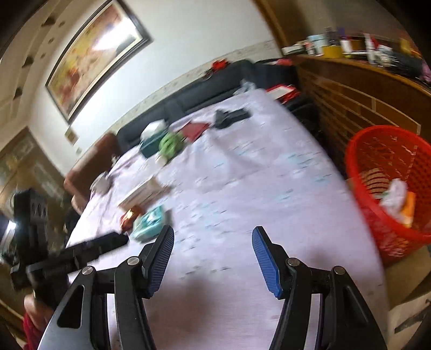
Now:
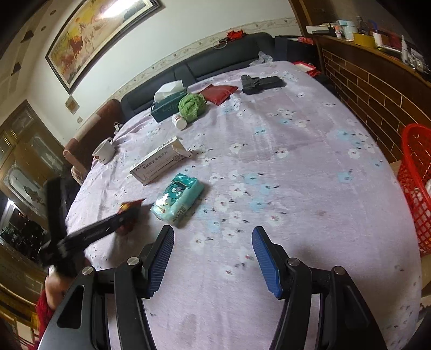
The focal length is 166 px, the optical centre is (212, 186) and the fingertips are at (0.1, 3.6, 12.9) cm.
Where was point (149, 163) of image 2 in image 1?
[133, 197]
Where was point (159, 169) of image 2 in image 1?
[141, 201]
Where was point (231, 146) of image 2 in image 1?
[196, 179]
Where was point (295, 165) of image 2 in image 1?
[241, 191]
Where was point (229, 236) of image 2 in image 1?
[185, 252]
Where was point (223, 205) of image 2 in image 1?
[183, 228]
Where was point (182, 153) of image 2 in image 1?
[158, 188]
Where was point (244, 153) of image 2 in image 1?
[204, 185]
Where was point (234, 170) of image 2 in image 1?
[195, 199]
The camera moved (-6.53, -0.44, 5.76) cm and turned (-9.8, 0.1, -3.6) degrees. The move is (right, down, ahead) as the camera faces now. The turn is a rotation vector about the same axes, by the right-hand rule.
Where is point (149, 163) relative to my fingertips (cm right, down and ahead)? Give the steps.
In image 1: (133, 197)
Lens distortion: too large to triangulate
Depth ≈ 28.9 cm
Right of the camera ≈ -11.7 cm
Down from the camera ≈ -4.2 cm
Offset = (right, down, depth) - fingertips = (-11.7, -4.2, 28.9) - (0.1, 3.6, 12.9) = (-11.8, -7.8, 16.0) cm
Would the fingertips close on that exact spot? no
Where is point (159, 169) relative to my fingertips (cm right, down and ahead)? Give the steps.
In image 1: (141, 201)
Lens distortion: too large to triangulate
Depth ≈ 31.1 cm
Right of the camera ≈ -10.4 cm
Down from the camera ≈ -3.3 cm
Offset = (right, down, depth) - fingertips = (-10.4, -3.3, 31.1) - (0.1, 3.6, 12.9) = (-10.5, -6.9, 18.2) cm
Would the fingertips close on that exact spot? no
